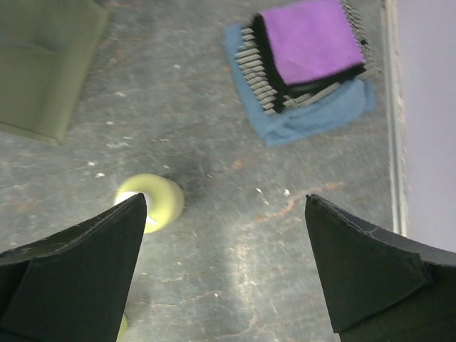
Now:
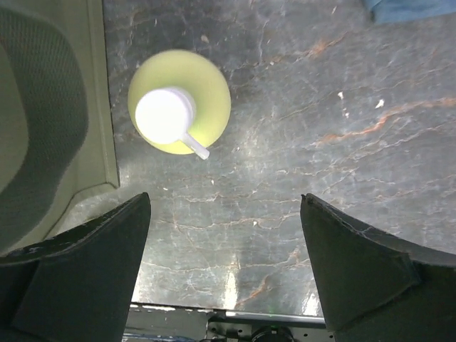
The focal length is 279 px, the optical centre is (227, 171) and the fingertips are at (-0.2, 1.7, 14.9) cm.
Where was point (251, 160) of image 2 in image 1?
[206, 243]
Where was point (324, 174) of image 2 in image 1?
[261, 247]
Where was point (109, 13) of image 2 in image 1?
[107, 158]
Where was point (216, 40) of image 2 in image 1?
[173, 166]
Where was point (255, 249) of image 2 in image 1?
[220, 320]
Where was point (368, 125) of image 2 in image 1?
[283, 207]
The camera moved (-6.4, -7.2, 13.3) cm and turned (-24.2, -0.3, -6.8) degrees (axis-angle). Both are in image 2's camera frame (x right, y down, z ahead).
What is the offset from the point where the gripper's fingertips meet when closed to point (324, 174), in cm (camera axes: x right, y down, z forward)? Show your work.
In image 1: (261, 247)
Lens distortion: small
Corrected for the turn = (261, 247) rotated by (24.2, 0.3, 6.8) degrees = (260, 131)
Shift in x = 260 − 324 = -64 px
Pixels from centre = 260 − 227 = 33 px
Depth = (focal length × move right − pixels from centre × move ahead) / shift = (279 × (-6.4) − 33 × 13.3) / (-64) = (-1785.6 − 438.9) / (-64) = -2224.5 / (-64) = 34.8 cm
Right of the camera = (x − centre x) × depth / focal length = (324 − 227) × 34.8 / 279 = 12.1 cm
Down from the camera = (y − centre y) × depth / focal length = (174 − 171) × 34.8 / 279 = 0.4 cm
From the fingertips = (right, down, depth) − fingertips = (12.1, 0.4, 34.8) − (-0.2, 1.7, 14.9) = (12.3, -1.3, 19.9) cm
If I closed now, would that point be between the fingertips? no
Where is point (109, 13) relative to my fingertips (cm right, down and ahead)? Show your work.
In image 1: (107, 158)
Lens distortion: small
Corrected for the turn = (107, 158) rotated by (24.2, 0.3, 6.8) degrees = (103, 13)
Shift in x = 103 − 109 = -6 px, too small to triangulate
Depth ≈ 27.8 cm
Right of the camera ≈ -12.0 cm
Down from the camera ≈ -16.0 cm
From the fingertips = (right, down, depth) − fingertips = (-12.0, -16.0, 27.8) − (-0.2, 1.7, 14.9) = (-11.8, -17.7, 12.9) cm
If I closed now, would that point be between the fingertips? no
